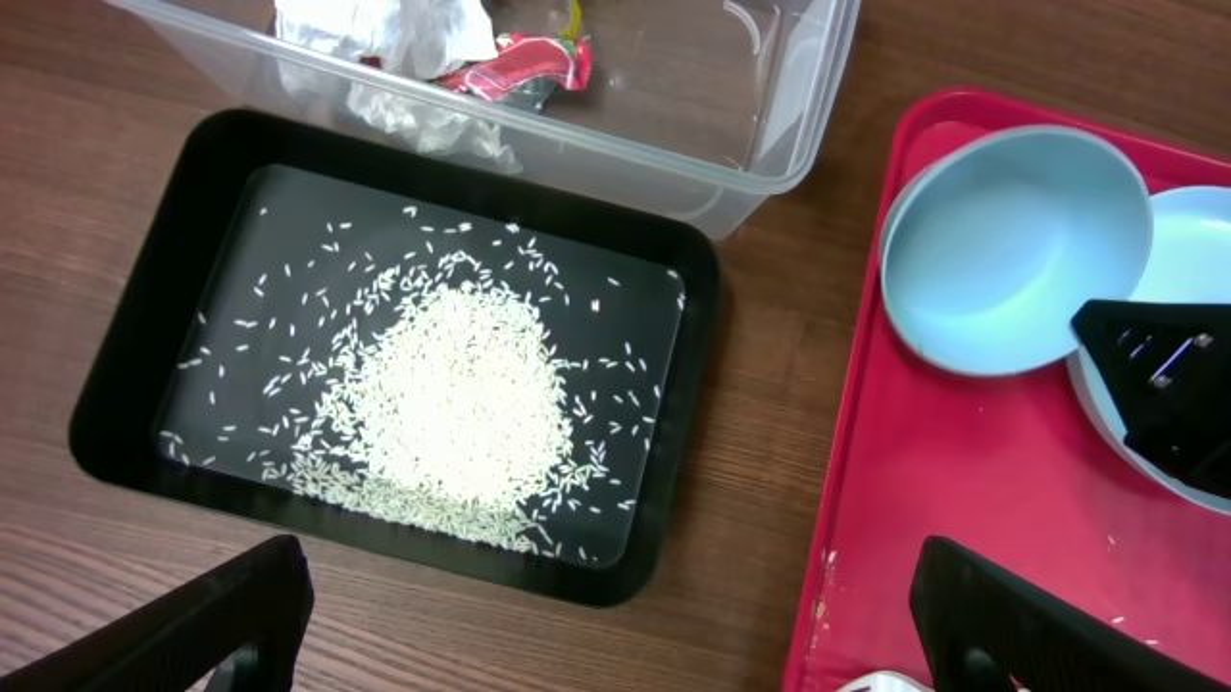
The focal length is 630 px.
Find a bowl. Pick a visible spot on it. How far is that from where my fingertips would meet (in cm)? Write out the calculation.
Where the fingertips would meet: at (610, 569), depth ≈ 9.5 cm
Bowl: at (1024, 223), depth ≈ 34.7 cm
Forward = object depth − fingertip depth = 34.7 − 9.5 = 25.2 cm
Right of the fingertips ≈ 23.0 cm
Down from the fingertips ≈ -10.4 cm
Distance = √(forward² + right² + down²) = √(25.2² + 23.0² + (-10.4)²) = 35.7 cm
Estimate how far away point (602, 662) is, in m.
0.312
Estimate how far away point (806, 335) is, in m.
0.350
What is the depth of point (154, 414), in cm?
31.8
